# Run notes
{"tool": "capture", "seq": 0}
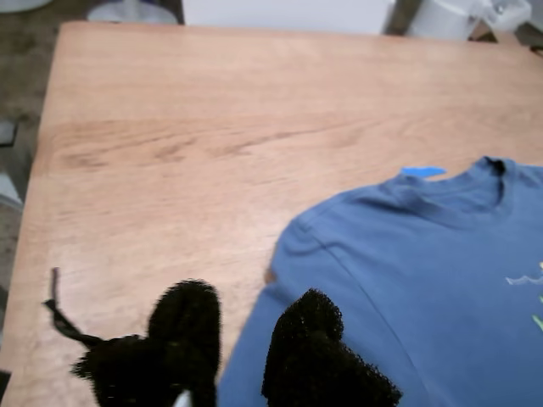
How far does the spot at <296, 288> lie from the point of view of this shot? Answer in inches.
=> 10.1 inches
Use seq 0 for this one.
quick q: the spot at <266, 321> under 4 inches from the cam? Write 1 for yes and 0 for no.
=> 0
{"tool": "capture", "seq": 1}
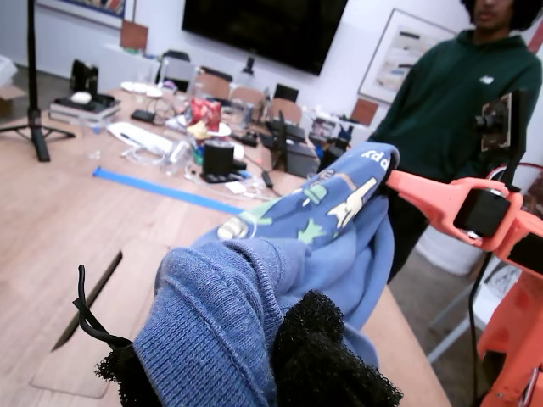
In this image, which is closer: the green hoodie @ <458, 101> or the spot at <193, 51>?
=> The green hoodie @ <458, 101>
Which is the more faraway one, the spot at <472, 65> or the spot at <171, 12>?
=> The spot at <171, 12>
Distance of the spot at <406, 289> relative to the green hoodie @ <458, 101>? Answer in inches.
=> 50.9 inches
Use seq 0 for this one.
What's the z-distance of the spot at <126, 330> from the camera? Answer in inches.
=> 8.8 inches
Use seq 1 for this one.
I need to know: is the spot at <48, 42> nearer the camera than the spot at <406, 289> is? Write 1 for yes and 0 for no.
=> 0
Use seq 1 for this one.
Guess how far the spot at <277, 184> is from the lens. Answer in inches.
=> 42.8 inches
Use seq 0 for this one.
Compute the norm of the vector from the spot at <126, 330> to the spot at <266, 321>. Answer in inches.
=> 4.3 inches
